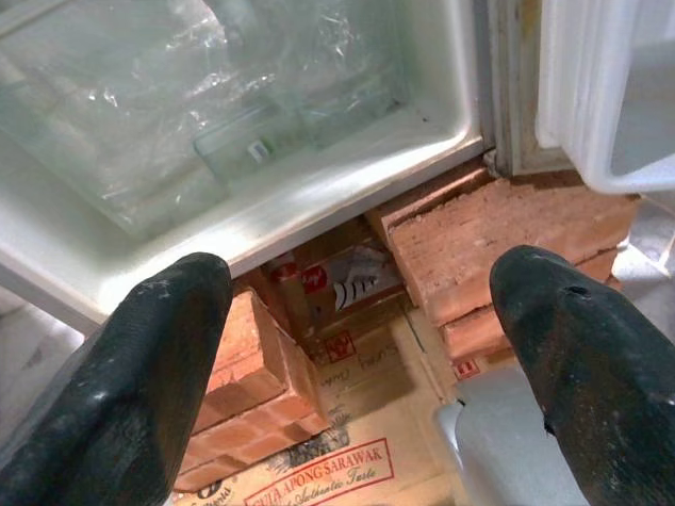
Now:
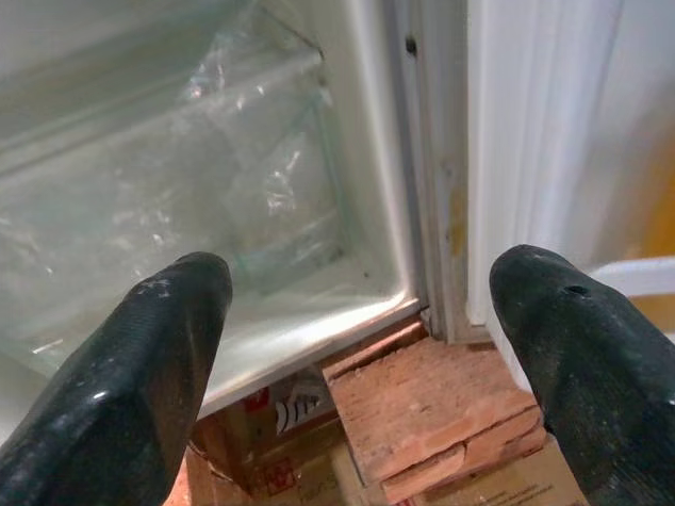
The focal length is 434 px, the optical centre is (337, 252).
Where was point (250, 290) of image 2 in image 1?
[306, 145]
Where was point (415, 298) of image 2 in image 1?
[479, 136]
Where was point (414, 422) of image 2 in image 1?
[479, 255]
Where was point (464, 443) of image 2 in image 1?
hidden
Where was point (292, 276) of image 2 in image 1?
[347, 128]
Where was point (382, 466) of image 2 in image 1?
[446, 299]
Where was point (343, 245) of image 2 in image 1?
[399, 94]
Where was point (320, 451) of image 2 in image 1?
[380, 323]
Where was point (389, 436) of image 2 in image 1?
[453, 269]
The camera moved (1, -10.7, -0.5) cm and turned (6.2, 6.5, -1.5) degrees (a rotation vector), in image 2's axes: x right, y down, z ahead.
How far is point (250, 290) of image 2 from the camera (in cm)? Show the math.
In image 1: (306, 145)
Lens distortion: small
Without the rotation = (306, 145) rotated by (-6.2, -6.5, 1.5) degrees = (259, 191)
Disparity in y = 191 − 290 = -99 px
Pixels from centre = 191 − 252 = -61 px
Depth = (focal length × move down − pixels from centre × move ahead) ÷ disparity = (434 × (-10.7) − (-61) × (-0.5)) ÷ (-99) = (-4643.8 − 30.5) ÷ (-99) = -4674.3 ÷ (-99) = 47.2 cm
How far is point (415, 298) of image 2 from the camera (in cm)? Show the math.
In image 1: (479, 136)
Lens distortion: small
Without the rotation = (479, 136) rotated by (-6.2, -6.5, 1.5) degrees = (426, 191)
Disparity in y = 191 − 298 = -107 px
Pixels from centre = 191 − 252 = -61 px
Depth = (focal length × move down − pixels from centre × move ahead) ÷ disparity = (434 × (-10.7) − (-61) × (-0.5)) ÷ (-107) = (-4643.8 − 30.5) ÷ (-107) = -4674.3 ÷ (-107) = 43.7 cm
